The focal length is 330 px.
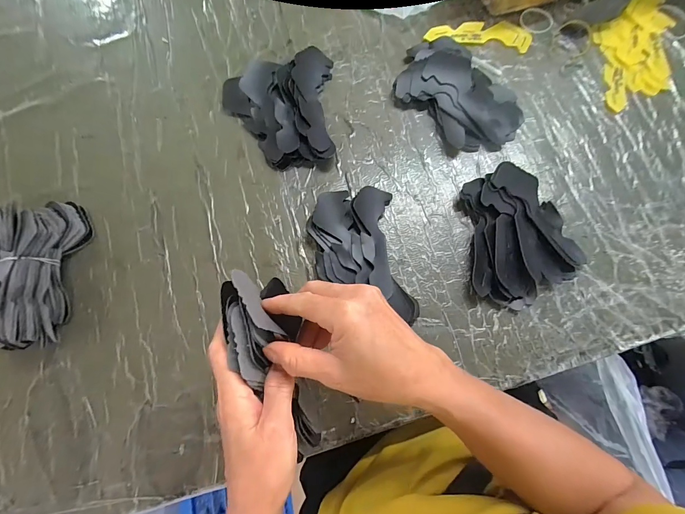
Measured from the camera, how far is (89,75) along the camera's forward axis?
48.4 centimetres

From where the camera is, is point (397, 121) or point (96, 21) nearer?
point (397, 121)

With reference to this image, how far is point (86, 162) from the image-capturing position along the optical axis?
1.488ft

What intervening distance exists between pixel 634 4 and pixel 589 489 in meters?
0.61

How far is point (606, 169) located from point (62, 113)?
72.6 cm

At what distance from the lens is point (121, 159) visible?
1.476ft

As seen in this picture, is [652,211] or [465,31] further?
[465,31]

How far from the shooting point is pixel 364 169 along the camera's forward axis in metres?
0.43

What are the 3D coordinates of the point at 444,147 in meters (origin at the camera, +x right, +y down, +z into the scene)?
(0.136, -0.144, 0.439)

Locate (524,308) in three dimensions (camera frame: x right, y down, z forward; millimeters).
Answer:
(209, 59, 374)

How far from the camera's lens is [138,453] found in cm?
35.2

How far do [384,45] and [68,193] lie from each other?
47.1 cm

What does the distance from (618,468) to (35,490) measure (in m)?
0.55

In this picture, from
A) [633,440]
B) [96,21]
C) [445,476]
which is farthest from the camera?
[96,21]

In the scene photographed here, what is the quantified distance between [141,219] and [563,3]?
667 mm

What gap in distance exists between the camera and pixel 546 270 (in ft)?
1.23

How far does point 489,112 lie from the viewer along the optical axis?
431 mm

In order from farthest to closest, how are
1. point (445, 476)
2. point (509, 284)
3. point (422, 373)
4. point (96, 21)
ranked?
point (96, 21) > point (509, 284) > point (445, 476) > point (422, 373)

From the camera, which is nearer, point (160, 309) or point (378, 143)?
point (160, 309)

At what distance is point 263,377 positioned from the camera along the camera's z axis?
25.2 centimetres

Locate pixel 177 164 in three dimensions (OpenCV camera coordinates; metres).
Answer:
(-0.217, -0.121, 0.445)

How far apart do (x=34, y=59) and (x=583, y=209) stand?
773 millimetres

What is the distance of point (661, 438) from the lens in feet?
2.46
